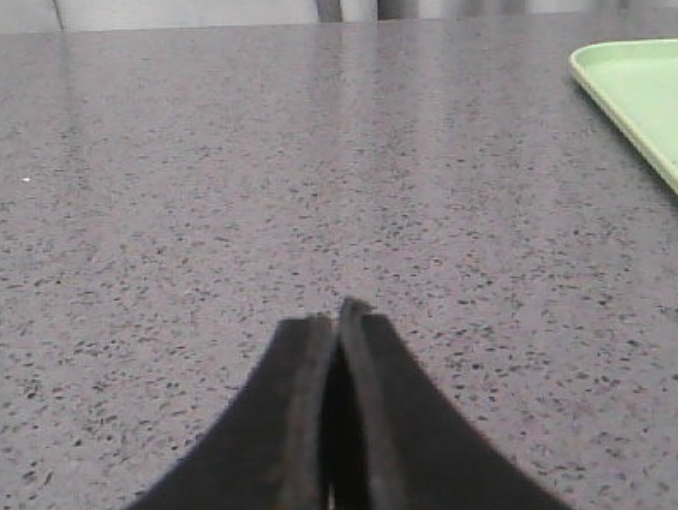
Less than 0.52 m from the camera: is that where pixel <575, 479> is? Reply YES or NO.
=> YES
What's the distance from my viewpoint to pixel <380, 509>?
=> I'd say 7.6 cm.
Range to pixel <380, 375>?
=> About 10.1 cm.
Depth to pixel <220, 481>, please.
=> About 7.8 cm.
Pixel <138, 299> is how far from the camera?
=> Roughly 29.2 cm from the viewpoint.
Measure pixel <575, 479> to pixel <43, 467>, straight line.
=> About 13.5 cm apart.
